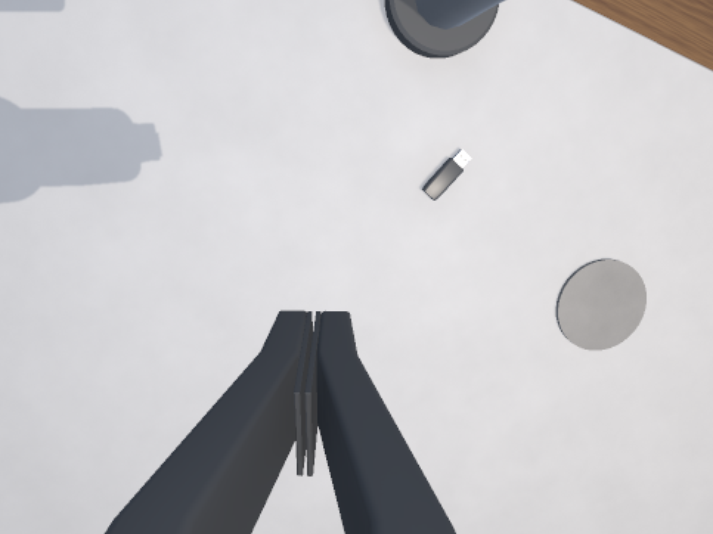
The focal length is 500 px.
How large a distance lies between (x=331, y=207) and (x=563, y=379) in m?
0.290

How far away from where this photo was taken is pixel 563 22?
1.358ft

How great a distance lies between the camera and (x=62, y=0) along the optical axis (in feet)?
1.165

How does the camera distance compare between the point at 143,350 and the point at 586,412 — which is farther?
the point at 586,412

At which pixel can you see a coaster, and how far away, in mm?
(601, 304), 484 mm

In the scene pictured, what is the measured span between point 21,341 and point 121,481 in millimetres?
156

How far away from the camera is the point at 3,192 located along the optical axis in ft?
1.257

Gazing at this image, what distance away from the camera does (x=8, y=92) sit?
36.5 cm

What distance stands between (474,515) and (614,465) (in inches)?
6.22

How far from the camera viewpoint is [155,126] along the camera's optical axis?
1.270 feet

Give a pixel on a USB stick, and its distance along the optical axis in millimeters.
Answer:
[446,174], 423 millimeters

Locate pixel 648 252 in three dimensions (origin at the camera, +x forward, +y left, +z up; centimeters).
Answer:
(48.2, -28.0, 1.4)

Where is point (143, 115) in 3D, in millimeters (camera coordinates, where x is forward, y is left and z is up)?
(384, 168, 120)

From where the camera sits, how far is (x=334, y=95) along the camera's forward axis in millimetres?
401

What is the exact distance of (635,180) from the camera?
0.461m

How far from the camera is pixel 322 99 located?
0.401 metres

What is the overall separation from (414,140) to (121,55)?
0.791 feet
